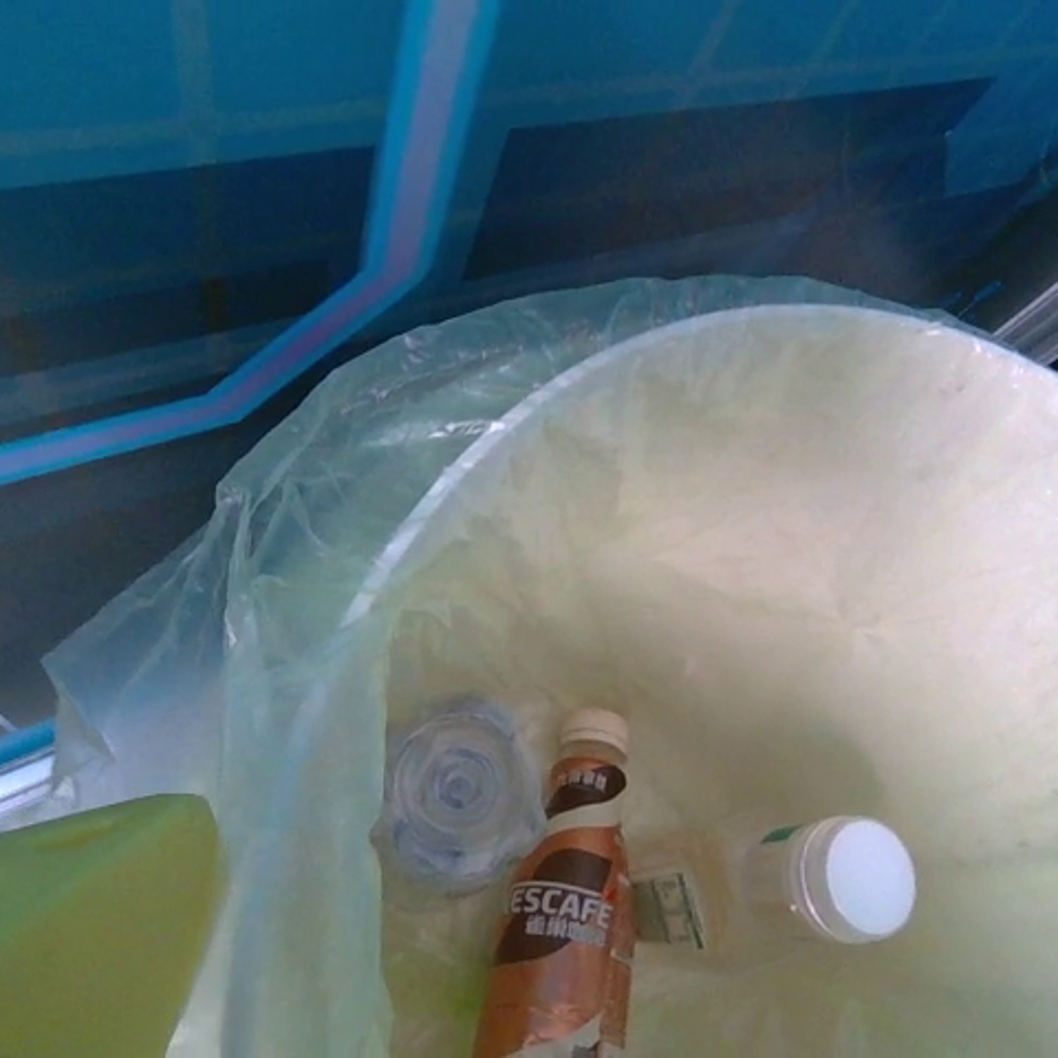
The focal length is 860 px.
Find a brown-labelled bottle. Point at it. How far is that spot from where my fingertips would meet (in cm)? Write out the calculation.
Where the fingertips would meet: pixel (644, 842), depth ≈ 9.3 cm
Brown-labelled bottle: pixel (563, 904), depth ≈ 35.2 cm
Ahead = object depth − fingertip depth = 35.2 − 9.3 = 25.9 cm
Right of the fingertips ≈ -3.0 cm
Down from the fingertips ≈ 12.1 cm
Straight-line distance = √(ahead² + right² + down²) = √(25.9² + (-3.0)² + 12.1²) = 28.7 cm
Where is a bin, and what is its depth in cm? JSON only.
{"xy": [854, 508], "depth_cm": 26.2}
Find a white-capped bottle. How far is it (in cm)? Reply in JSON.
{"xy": [832, 880], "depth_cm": 28.5}
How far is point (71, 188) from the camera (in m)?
0.14
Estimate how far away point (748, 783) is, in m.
0.40
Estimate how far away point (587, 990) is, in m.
0.34
